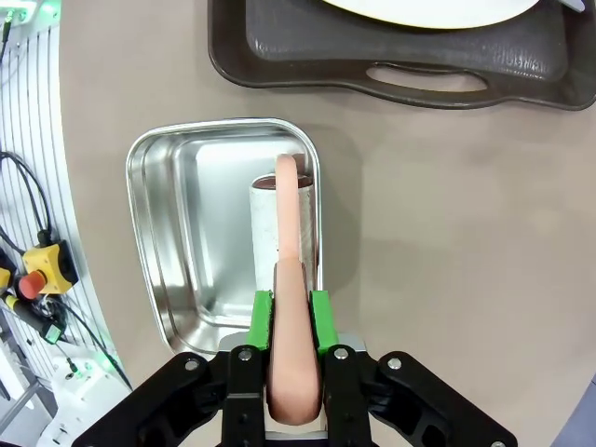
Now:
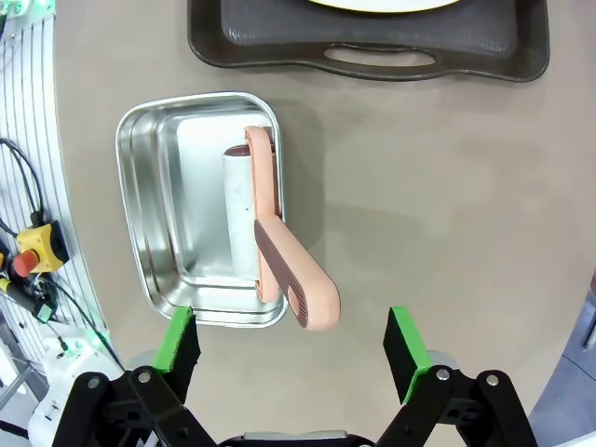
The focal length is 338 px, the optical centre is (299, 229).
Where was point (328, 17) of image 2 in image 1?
[369, 31]
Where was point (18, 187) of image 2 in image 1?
[24, 204]
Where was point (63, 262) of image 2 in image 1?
[72, 283]
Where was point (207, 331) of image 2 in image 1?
hidden
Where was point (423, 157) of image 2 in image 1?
[469, 191]
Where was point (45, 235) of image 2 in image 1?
[52, 255]
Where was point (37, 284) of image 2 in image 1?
[45, 304]
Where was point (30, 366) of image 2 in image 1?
[38, 382]
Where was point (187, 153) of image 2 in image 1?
[208, 182]
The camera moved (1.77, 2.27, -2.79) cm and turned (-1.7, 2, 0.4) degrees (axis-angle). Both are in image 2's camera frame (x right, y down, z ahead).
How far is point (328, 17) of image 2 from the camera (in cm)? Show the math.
Match in image 1: (369, 31)
Lens distortion: too large to triangulate
Depth ≈ 22.8 cm
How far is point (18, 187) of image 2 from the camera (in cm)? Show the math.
Match in image 1: (24, 204)
Lens distortion: too large to triangulate
Depth ≈ 47.6 cm
